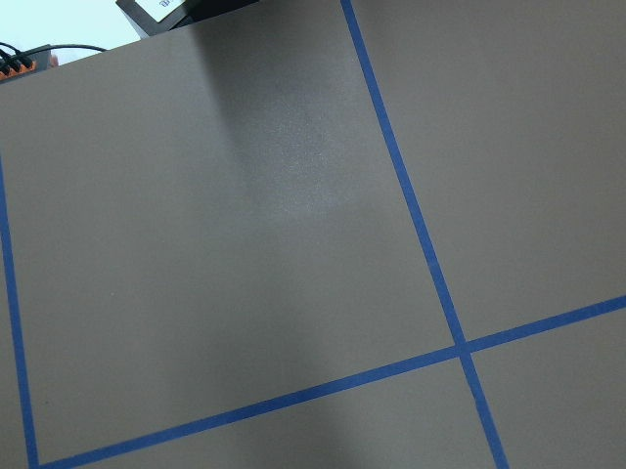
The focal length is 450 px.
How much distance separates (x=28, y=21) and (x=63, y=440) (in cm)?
56.4

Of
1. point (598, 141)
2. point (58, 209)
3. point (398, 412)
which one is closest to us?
point (398, 412)

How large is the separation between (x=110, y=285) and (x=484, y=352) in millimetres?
356

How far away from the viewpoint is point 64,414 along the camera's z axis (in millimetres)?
418

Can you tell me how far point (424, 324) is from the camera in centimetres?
40.7

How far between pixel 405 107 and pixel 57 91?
372mm

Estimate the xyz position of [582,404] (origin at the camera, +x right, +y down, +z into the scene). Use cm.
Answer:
(23.0, 14.6, 38.4)

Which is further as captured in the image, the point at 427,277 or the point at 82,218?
the point at 82,218

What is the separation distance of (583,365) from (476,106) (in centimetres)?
25.6

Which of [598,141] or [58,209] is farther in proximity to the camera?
[58,209]

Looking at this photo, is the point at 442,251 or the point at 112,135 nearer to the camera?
the point at 442,251

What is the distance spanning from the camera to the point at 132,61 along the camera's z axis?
1.597 feet

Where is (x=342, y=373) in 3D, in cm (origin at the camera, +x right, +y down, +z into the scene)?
(2.7, 12.7, 40.5)

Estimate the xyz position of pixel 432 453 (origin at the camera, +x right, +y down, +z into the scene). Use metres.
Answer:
(0.103, 0.190, 0.386)

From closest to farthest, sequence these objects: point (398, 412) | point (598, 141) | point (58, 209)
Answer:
point (398, 412)
point (598, 141)
point (58, 209)

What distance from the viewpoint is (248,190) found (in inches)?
17.59

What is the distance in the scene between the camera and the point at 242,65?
1.556 ft

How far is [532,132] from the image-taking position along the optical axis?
0.434m

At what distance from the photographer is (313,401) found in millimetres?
403

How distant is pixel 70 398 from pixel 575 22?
61.3 cm

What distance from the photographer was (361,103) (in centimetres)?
45.5

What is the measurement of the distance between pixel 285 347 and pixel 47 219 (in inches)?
10.85

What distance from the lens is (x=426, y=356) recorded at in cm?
40.2
